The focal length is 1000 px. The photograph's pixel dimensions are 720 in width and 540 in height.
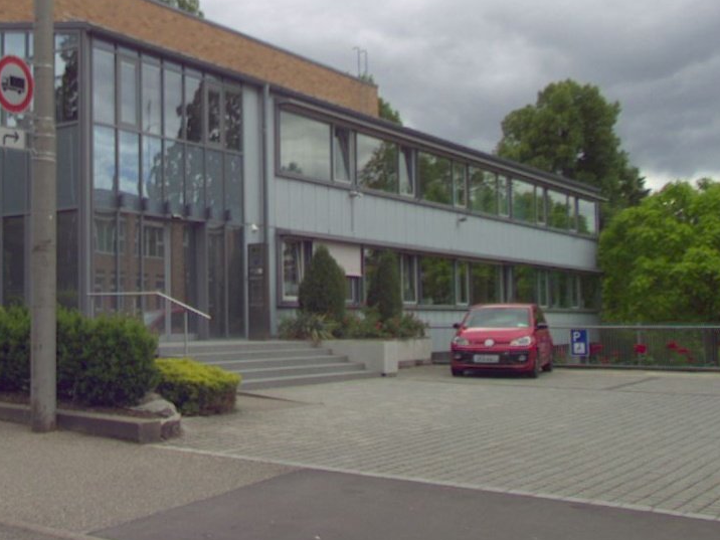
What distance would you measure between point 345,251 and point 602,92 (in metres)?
38.8

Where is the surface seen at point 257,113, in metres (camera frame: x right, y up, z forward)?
(-2.25, 3.42, 22.58)

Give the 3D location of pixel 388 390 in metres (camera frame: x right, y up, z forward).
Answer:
(0.41, -1.91, 17.01)

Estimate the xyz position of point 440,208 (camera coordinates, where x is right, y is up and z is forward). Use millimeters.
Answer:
(2284, 1790, 31434)

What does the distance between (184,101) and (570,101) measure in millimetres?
42927

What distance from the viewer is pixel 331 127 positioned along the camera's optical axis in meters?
25.5

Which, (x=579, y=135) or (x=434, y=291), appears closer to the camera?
(x=434, y=291)

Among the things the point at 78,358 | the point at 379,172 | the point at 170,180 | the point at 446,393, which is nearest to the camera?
the point at 78,358

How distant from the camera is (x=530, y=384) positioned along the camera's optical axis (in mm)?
18861

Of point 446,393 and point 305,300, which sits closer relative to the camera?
point 446,393

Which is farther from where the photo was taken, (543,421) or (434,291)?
(434,291)

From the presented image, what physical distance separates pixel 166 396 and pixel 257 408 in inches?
56.0

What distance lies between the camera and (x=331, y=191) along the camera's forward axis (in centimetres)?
2546

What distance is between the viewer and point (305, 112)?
2434 cm

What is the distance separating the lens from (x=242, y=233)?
71.7 feet

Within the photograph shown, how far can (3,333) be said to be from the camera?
11078 millimetres

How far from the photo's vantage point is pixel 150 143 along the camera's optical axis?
752 inches

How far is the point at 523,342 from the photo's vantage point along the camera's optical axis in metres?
21.2

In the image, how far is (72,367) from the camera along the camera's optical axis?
10.6 meters

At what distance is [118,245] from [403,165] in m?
12.9

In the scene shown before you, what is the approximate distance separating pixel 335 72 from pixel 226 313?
17422mm

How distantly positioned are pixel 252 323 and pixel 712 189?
2771 centimetres

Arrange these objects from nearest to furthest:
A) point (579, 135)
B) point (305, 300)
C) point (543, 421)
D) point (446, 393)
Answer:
point (543, 421) < point (446, 393) < point (305, 300) < point (579, 135)
